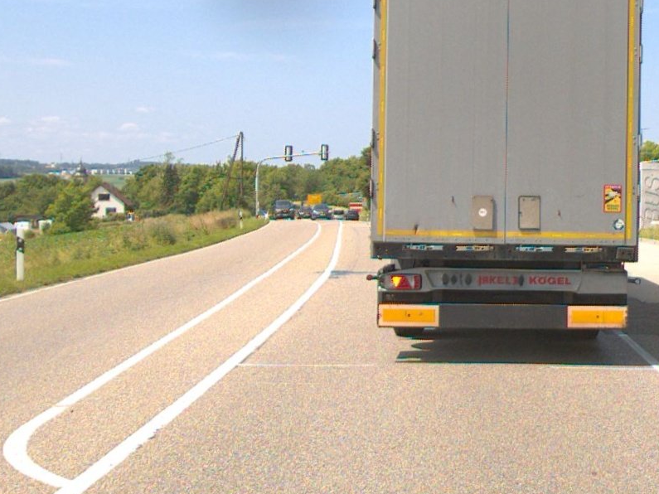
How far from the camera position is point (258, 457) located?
8.09 meters

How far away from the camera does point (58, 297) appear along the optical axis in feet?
76.2

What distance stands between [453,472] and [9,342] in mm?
8893

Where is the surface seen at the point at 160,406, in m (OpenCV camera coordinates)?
(-1.22, 1.11, 10.10)

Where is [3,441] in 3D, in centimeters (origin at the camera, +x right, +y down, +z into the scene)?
(-201, 115, 874)

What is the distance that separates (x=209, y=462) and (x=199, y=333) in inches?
308

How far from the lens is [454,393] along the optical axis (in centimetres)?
1066

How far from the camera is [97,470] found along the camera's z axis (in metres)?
7.72

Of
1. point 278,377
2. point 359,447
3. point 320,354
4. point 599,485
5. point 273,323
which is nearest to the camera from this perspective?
point 599,485

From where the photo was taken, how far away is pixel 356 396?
34.2 feet

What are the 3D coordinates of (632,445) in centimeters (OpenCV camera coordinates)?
(190, 120, 832)

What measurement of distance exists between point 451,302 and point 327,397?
3012mm

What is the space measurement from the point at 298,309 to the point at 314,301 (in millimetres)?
1605

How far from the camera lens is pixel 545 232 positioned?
12087 mm

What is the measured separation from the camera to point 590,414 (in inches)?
375

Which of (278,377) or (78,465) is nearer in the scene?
(78,465)

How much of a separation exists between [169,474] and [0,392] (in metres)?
3.99

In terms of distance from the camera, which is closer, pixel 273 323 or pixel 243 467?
pixel 243 467

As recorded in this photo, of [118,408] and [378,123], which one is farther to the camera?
[378,123]

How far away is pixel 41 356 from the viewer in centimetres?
1375

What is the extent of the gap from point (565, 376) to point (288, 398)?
2.64m

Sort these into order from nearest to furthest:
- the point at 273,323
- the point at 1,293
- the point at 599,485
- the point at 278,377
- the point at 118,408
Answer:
the point at 599,485 < the point at 118,408 < the point at 278,377 < the point at 273,323 < the point at 1,293

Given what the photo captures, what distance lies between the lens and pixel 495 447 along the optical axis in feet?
27.7
